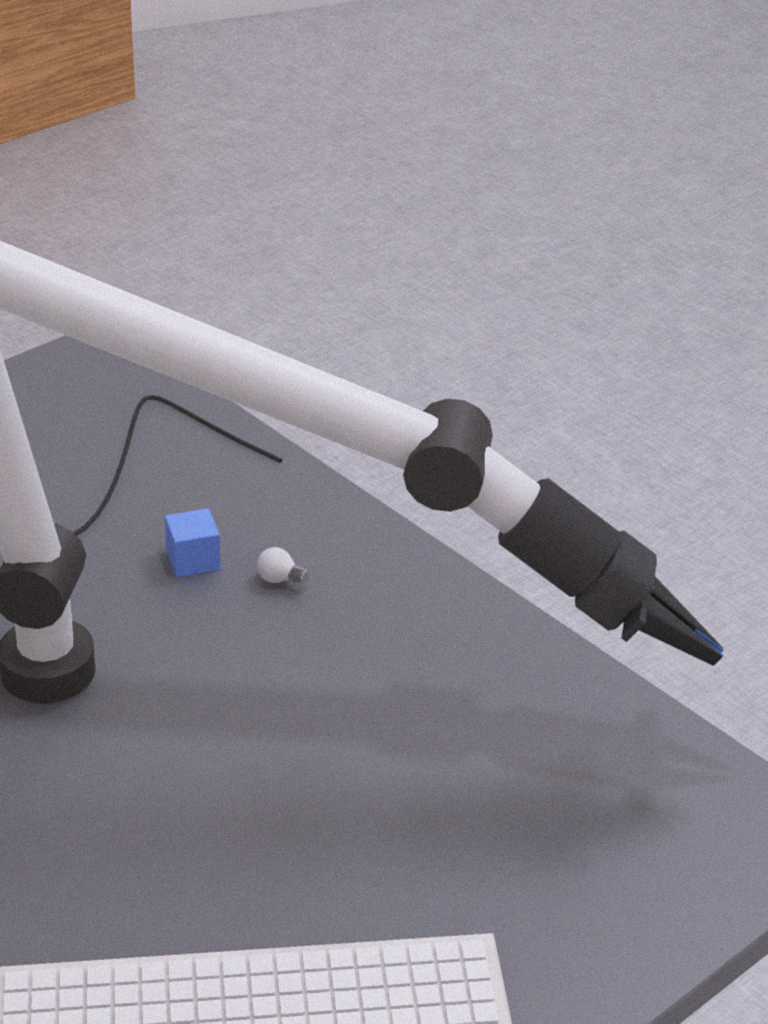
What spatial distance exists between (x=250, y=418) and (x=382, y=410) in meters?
0.528

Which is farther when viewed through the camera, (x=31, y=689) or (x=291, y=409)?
(x=31, y=689)

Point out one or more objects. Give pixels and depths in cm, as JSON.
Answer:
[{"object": "bulb", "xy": [280, 567], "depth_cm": 178.7}]

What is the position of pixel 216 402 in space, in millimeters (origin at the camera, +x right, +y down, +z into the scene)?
(-169, -110, 2038)

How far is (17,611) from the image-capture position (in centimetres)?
161.8

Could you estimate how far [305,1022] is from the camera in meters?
1.392

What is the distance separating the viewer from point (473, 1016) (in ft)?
4.607

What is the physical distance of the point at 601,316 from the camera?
3758mm

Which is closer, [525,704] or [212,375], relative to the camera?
[212,375]

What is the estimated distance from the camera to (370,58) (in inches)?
183.28

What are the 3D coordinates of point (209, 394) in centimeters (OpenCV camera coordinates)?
(-17.7, -11.9, 204.9)

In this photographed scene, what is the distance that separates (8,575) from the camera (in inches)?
62.88

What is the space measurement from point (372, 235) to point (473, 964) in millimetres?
2689

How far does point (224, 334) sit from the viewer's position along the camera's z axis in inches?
58.80

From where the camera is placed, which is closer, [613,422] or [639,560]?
[639,560]

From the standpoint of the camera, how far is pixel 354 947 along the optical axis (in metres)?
1.451

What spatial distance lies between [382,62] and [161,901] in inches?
134.21

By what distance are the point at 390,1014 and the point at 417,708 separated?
0.332 meters
